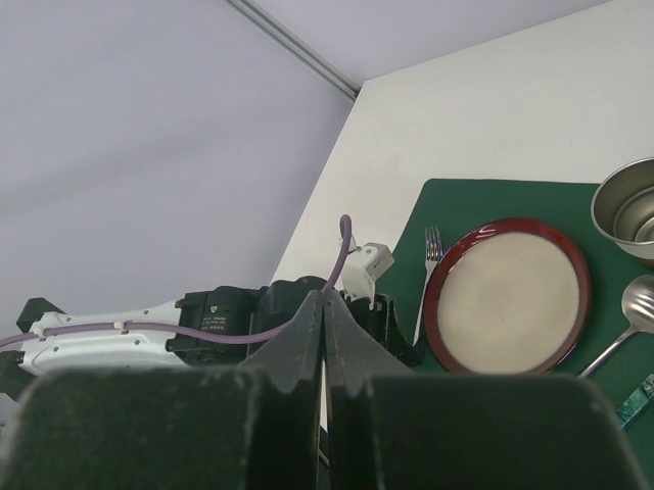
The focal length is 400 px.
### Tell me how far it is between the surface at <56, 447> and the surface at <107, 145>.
It's about 36.3 in.

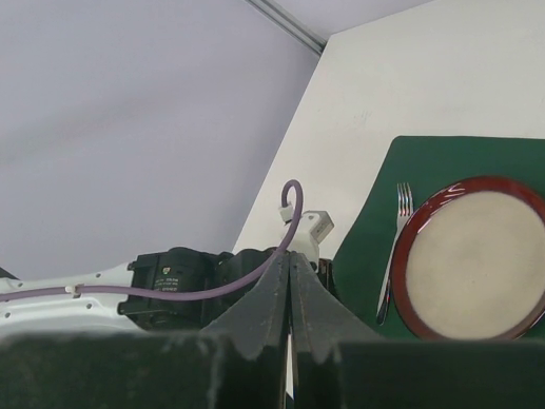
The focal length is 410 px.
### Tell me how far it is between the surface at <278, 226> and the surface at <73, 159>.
It's about 17.4 in.

